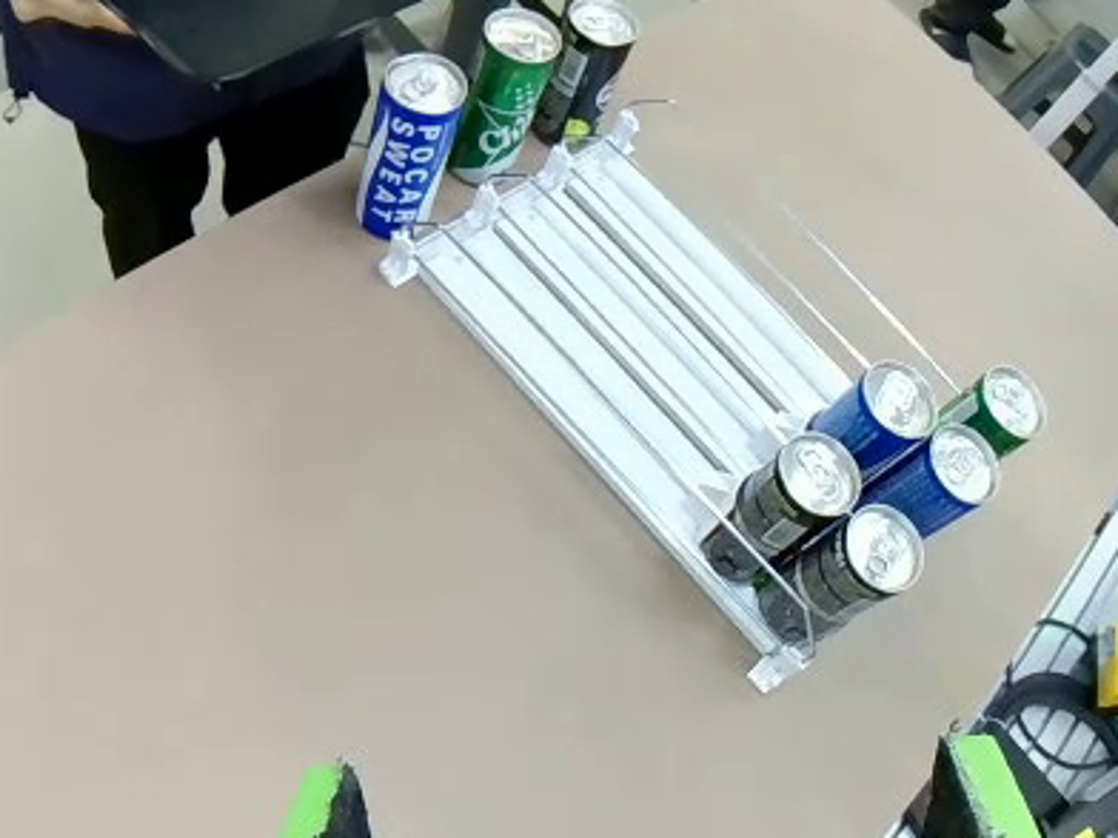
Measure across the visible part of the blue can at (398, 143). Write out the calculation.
True size ~ 4.9 cm
Edges: (372, 137), (447, 156)
Size in pixels = sqrt((447 - 372)**2 + (156 - 137)**2) = 77 px
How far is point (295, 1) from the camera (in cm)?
63.6
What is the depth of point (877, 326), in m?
0.80
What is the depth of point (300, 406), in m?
0.62
